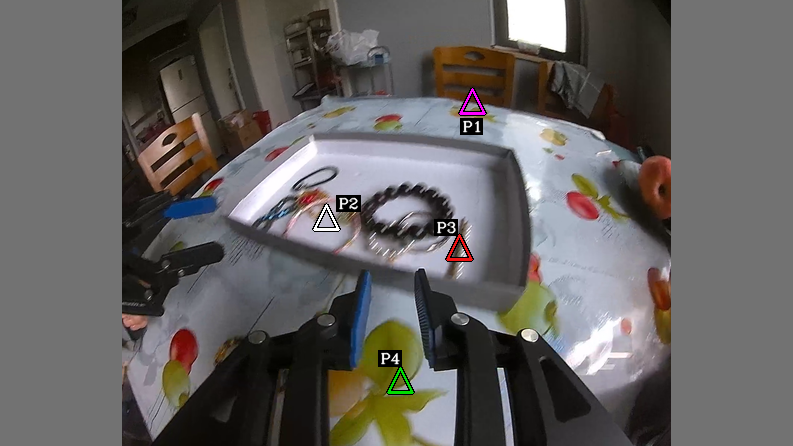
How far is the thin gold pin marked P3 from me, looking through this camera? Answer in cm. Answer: 18.8
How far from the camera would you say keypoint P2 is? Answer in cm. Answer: 23.2
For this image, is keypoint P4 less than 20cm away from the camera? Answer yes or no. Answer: Yes.
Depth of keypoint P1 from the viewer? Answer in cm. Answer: 102.4
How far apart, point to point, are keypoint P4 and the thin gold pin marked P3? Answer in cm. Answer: 11.6
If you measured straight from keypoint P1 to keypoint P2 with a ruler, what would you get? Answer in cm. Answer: 111.6
